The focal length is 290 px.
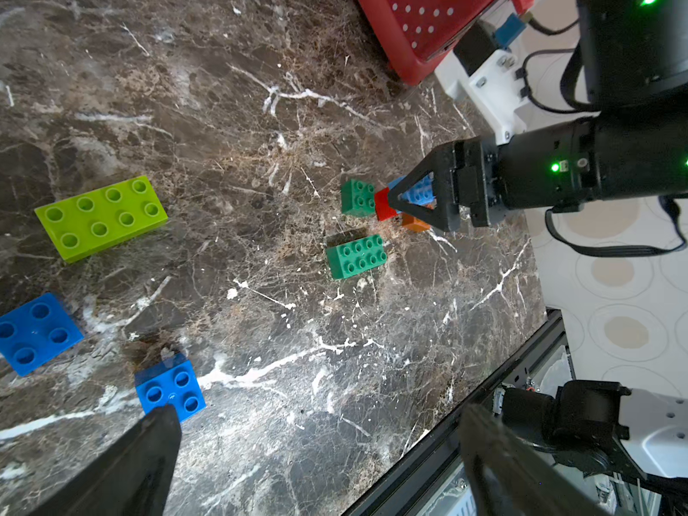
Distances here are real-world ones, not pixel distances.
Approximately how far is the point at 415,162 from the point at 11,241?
41.3 centimetres

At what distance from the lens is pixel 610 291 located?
2.002ft

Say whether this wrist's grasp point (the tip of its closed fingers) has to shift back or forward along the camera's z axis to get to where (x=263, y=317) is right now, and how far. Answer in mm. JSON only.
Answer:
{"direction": "forward", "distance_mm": 156}

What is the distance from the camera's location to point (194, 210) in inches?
8.83

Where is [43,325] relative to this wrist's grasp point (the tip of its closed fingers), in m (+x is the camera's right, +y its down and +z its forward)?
(-0.160, -0.015, 0.052)

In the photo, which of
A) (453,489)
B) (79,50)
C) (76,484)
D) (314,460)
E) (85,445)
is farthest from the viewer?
(453,489)

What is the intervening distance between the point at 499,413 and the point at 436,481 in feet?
0.466

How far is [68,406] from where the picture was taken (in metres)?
0.163

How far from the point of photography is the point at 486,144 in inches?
9.11

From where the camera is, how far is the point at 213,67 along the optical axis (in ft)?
0.814

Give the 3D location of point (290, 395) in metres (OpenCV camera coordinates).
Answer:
(-0.050, 0.117, 0.258)

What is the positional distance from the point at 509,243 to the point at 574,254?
0.180m

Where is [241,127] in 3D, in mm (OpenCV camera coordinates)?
(-95, -113, 259)

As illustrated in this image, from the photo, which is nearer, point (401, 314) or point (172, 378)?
point (172, 378)

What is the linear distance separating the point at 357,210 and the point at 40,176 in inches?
10.04

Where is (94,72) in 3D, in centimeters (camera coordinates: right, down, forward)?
(-18.1, -12.6, 19.2)

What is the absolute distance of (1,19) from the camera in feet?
0.534

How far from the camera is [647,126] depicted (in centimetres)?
18.4

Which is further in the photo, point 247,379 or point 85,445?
point 247,379

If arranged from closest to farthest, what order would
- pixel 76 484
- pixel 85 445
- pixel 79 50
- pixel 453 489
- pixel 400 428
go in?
1. pixel 76 484
2. pixel 85 445
3. pixel 79 50
4. pixel 400 428
5. pixel 453 489

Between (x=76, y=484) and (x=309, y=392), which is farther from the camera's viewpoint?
(x=309, y=392)

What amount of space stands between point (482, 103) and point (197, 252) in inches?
10.06

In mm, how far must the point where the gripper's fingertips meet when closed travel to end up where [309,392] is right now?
191

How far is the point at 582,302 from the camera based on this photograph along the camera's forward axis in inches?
25.37

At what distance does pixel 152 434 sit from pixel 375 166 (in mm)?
339

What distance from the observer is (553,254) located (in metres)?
0.663

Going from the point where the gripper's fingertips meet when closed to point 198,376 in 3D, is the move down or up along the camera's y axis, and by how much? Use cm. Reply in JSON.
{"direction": "down", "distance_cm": 3.5}
